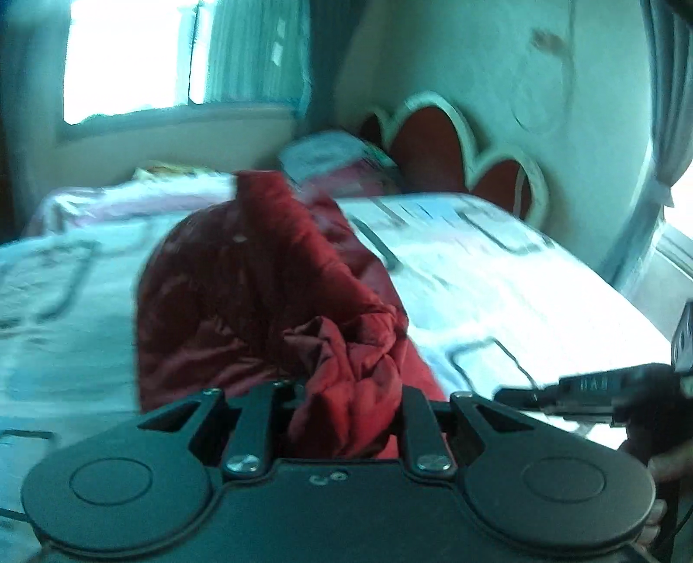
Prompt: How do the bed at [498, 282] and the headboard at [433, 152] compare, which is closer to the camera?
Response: The bed

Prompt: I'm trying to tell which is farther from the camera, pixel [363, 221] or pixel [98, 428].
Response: Pixel [363, 221]

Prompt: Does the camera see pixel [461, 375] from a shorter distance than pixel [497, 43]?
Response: Yes

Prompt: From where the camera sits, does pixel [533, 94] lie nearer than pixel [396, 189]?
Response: Yes

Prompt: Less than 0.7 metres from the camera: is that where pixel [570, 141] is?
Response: No

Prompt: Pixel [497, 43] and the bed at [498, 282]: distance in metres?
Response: 1.222 metres

